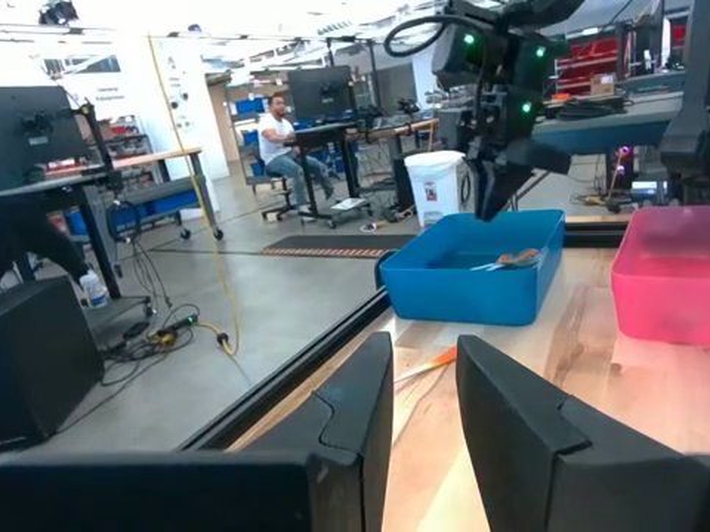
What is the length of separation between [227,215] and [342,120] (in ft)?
6.557

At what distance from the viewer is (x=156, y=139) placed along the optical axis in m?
5.534

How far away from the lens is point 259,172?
539.8 cm

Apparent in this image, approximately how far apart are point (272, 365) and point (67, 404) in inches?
38.05

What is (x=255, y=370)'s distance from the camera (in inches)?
94.37

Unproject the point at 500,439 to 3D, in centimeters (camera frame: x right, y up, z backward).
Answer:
(2.3, -2.7, -7.4)

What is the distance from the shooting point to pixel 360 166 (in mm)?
5639

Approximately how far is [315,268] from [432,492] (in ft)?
11.320

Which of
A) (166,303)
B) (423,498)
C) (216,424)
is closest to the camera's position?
(423,498)

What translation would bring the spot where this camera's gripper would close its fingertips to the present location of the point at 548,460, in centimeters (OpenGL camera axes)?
(0.8, -0.4, 5.1)

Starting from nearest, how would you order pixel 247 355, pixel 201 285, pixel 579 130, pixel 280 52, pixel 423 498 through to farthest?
1. pixel 423 498
2. pixel 579 130
3. pixel 247 355
4. pixel 201 285
5. pixel 280 52

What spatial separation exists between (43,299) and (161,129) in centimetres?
376.5

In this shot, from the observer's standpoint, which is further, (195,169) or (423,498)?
(195,169)

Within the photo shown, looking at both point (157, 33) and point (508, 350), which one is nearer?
point (508, 350)

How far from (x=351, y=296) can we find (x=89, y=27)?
423.2 cm

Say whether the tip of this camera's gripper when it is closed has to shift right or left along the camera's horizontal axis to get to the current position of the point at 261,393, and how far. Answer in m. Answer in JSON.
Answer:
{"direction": "left", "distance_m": 0.105}

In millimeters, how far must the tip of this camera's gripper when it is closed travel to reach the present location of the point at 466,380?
19

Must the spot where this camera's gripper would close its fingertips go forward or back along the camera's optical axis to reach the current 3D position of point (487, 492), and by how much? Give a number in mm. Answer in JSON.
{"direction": "back", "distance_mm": 27}

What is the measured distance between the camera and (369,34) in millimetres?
5388

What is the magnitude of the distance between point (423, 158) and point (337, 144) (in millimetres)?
1255

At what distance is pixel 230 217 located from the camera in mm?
5874

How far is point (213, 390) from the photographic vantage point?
7.449 ft

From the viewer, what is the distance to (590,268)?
62.4cm

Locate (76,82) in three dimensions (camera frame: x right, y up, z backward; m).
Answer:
(-2.969, 1.965, -5.255)

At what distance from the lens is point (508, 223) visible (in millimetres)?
722

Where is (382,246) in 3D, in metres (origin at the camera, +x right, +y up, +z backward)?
(0.230, 0.164, -3.963)
